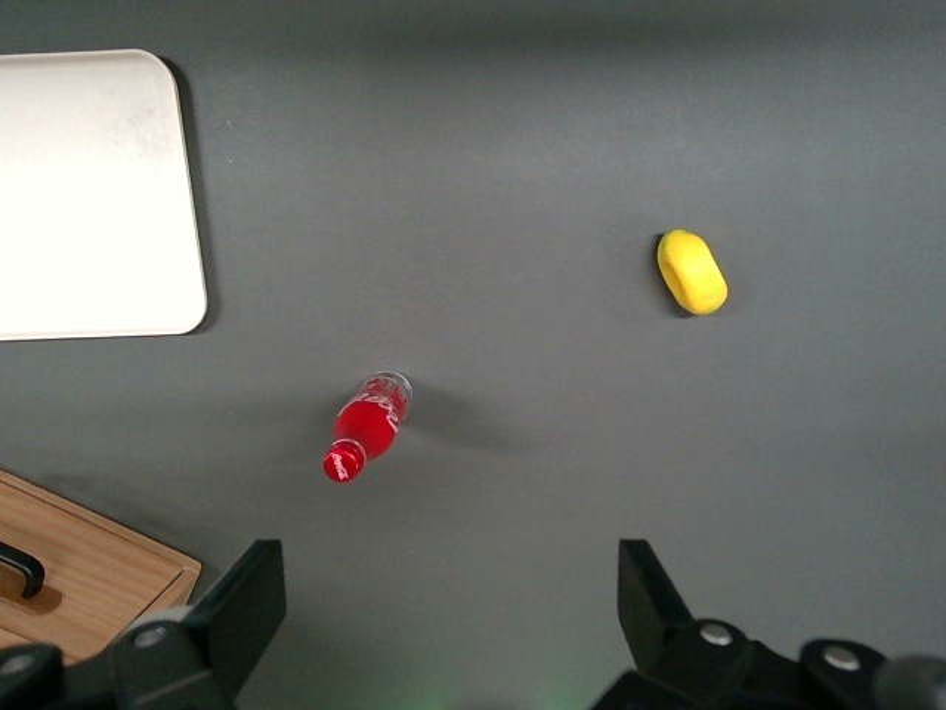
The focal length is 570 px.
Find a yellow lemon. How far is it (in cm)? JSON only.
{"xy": [692, 271], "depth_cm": 52.9}
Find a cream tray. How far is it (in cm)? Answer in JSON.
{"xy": [90, 191], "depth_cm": 56.0}
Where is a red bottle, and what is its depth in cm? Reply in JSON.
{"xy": [365, 426], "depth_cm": 46.4}
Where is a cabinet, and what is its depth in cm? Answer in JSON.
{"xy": [90, 580], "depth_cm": 56.3}
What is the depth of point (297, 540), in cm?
64.1
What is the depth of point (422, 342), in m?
0.593
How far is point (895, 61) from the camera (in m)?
0.535
